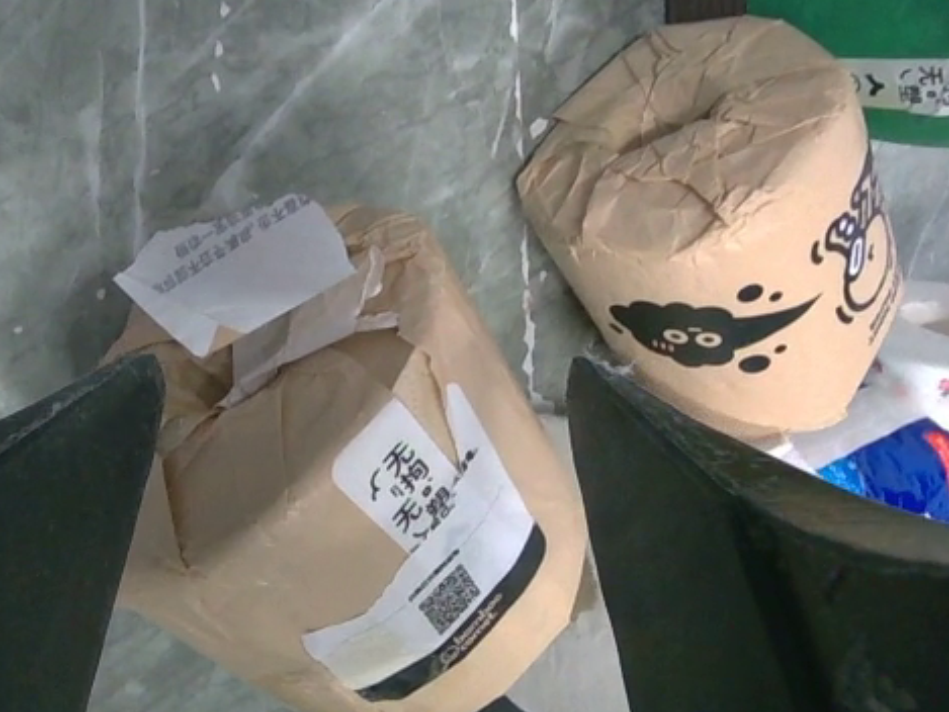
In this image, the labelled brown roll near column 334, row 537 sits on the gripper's left.
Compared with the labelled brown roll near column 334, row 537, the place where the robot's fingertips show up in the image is higher.
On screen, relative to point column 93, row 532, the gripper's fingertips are higher.
